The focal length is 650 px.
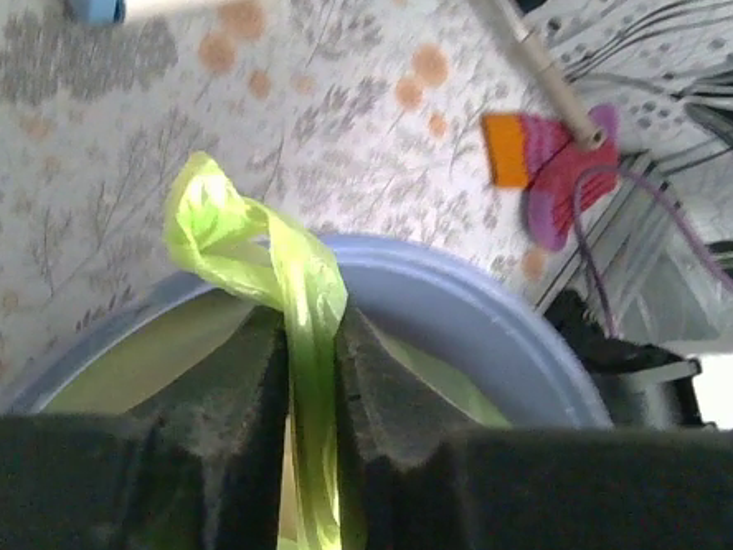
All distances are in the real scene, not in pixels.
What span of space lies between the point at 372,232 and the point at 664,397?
10.02 inches

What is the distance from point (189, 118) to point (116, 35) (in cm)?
7.6

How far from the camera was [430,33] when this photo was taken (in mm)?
598

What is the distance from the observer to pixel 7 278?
38.1cm

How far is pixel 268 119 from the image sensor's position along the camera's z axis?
19.43 inches

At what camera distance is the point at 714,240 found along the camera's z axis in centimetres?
81.6

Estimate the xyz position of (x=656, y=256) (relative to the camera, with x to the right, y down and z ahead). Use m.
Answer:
(0.334, -0.022, 0.765)

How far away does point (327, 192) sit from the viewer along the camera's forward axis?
0.519 metres

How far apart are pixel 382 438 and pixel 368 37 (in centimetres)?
53.6

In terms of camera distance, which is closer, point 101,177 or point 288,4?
point 101,177

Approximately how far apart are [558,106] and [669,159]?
194 millimetres

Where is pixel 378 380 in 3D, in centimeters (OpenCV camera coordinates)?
(0.2, 1.5, 9.5)

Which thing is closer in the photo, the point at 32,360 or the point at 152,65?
the point at 32,360

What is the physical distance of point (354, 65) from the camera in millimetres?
545

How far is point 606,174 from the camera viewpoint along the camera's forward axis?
69.4cm

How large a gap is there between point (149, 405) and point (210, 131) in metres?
0.412

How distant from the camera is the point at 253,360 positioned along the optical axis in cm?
10.1

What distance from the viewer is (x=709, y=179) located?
0.760 m

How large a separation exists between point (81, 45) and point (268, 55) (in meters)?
0.144

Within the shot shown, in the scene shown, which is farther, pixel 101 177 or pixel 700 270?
pixel 700 270

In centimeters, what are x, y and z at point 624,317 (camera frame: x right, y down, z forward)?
(27.8, 4.6, 71.7)

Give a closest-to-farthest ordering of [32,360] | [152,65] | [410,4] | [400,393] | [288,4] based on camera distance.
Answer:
1. [400,393]
2. [32,360]
3. [152,65]
4. [288,4]
5. [410,4]

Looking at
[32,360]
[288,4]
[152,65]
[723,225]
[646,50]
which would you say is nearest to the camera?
[32,360]
